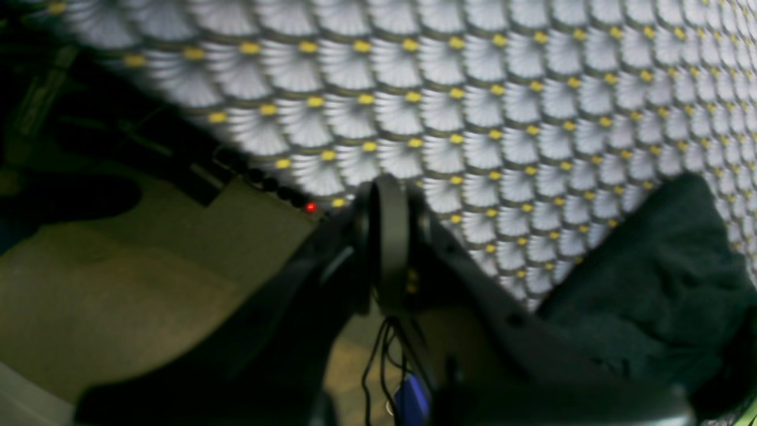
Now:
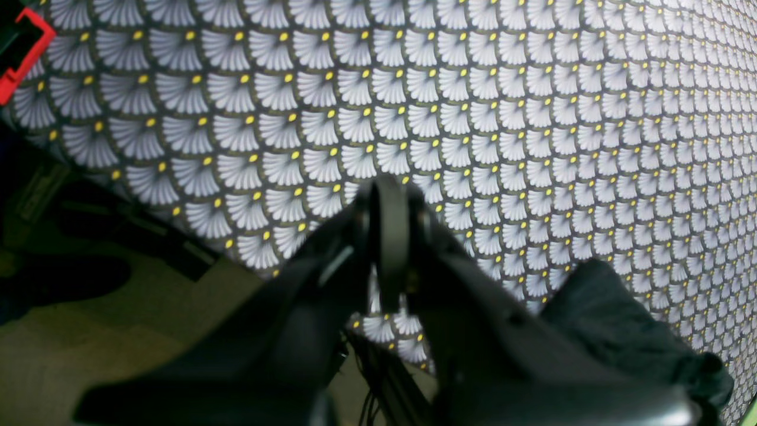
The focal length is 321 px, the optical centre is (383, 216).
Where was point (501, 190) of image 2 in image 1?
[586, 72]
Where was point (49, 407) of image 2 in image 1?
[74, 321]
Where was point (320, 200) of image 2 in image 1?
[345, 64]
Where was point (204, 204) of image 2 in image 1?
[183, 56]
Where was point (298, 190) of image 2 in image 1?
[314, 47]
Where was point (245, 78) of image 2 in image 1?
out of view
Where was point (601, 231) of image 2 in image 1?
[697, 140]
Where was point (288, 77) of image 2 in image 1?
out of view
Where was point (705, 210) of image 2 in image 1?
out of view
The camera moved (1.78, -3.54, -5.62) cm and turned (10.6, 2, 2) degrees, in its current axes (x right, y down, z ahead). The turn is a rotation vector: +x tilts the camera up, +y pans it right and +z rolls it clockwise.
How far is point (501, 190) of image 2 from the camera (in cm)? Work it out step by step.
Match in image 1: (586, 72)
Lens distortion: small
Without the rotation = (586, 72) rotated by (-10.6, -2, -2) degrees = (555, 135)
Shift in y = 135 - 190 = -55 px
Pixels from centre = 135 - 216 = -81 px
Depth = (focal length × move down - pixels from centre × move ahead) / shift = (321 × (-3.54) - (-81) × (-5.62)) / (-55) = (-1136.34 - 455.22) / (-55) = -1591.56 / (-55) = 28.9 cm
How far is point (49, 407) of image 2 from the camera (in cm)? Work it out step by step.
Match in image 1: (74, 321)
Lens distortion: too large to triangulate
Depth by eye ≈ 82.8 cm
